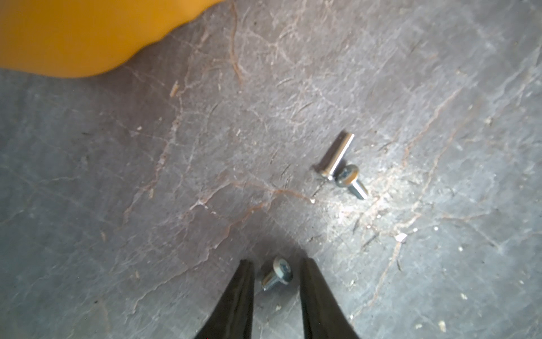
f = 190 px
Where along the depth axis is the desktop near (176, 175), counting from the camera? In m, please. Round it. 0.09 m
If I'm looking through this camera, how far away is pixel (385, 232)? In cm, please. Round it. 9 cm
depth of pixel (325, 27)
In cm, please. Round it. 8 cm
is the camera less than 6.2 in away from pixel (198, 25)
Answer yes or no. Yes
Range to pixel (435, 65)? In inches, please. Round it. 3 in
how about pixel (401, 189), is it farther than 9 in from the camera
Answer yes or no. No
